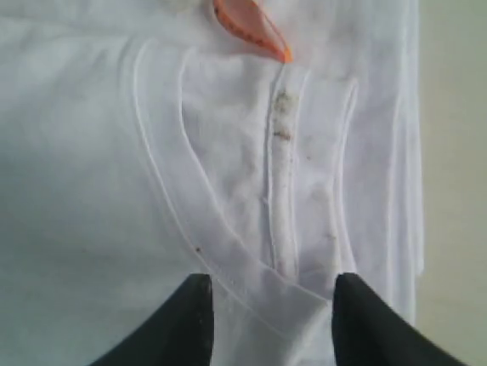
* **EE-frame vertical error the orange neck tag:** 0.076 metres up
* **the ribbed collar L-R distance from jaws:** 0.004 metres right
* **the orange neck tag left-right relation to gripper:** left
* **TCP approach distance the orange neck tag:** 0.102 metres
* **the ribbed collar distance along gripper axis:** 0.070 metres
